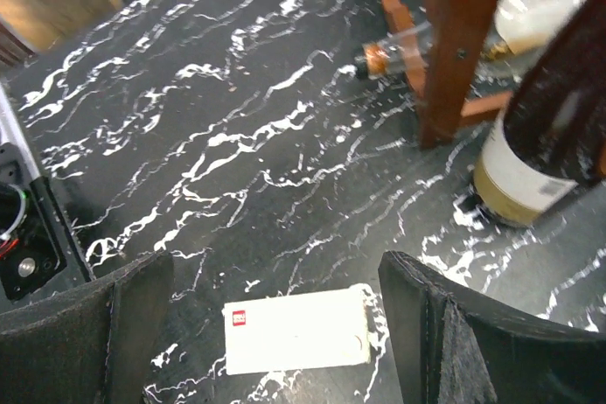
**Is the wine bottle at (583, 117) to the left or right of the small white box at (303, 331) in the image?**
right

**Can you tell whether the wine bottle is farther from the camera or closer to it than the small white box at (303, 331)?**
closer

**Which way in the image, up or down, should the robot move the wine bottle to put it at the small white box at (303, 331)?**
down

